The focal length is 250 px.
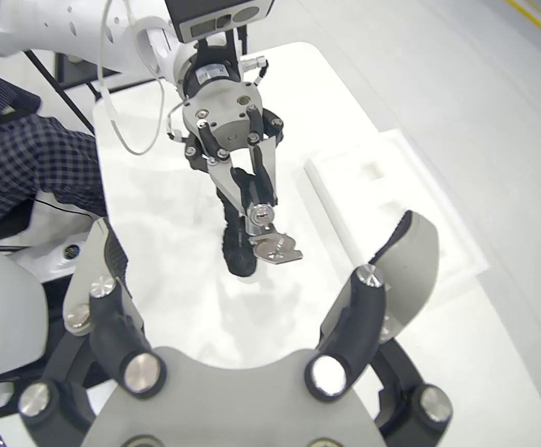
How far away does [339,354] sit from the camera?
0.222ft

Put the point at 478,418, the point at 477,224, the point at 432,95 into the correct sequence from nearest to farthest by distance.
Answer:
the point at 478,418
the point at 477,224
the point at 432,95

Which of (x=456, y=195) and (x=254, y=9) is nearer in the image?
(x=254, y=9)

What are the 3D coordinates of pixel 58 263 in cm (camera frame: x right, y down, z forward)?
(-60.6, 11.7, 63.8)

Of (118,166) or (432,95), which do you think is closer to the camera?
(118,166)

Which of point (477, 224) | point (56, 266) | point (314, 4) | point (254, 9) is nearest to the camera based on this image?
point (254, 9)

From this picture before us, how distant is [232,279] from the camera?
0.44 meters

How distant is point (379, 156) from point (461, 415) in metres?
0.45

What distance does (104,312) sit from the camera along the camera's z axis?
7.2 centimetres

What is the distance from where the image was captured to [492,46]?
1.57 meters

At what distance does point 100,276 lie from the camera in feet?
0.28

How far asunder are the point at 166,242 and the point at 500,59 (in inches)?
90.94

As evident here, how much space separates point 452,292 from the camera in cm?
46.2

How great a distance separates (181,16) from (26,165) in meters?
0.62

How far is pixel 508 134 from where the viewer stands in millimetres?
1333

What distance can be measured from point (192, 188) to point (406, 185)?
1.367ft

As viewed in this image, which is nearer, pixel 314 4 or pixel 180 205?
pixel 180 205

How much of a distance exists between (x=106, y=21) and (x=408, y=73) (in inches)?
66.58

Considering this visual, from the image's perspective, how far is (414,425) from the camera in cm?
6.9

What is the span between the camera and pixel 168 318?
1.348 ft

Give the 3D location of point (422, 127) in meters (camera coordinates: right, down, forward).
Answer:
(0.795, -0.505, 1.306)

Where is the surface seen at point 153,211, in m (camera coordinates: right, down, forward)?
(-0.231, -0.023, 0.462)

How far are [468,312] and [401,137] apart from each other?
342mm
